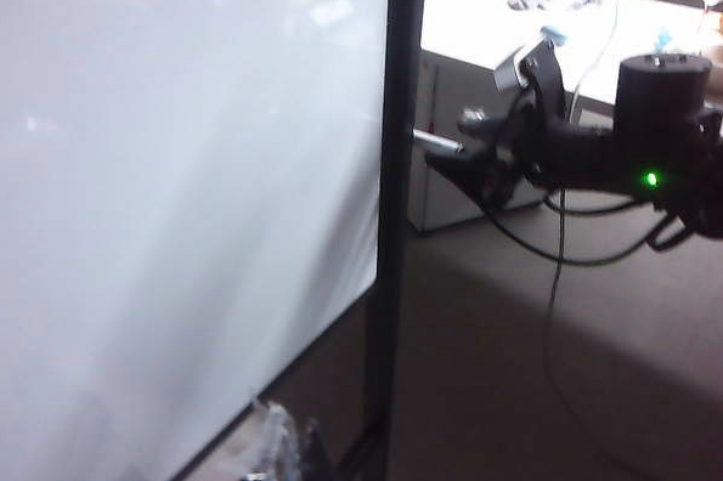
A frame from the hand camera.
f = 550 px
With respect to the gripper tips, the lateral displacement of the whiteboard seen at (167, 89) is 98 mm to the left.
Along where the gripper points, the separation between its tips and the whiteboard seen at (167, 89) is 250 mm.
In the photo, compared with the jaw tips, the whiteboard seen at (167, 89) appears higher.
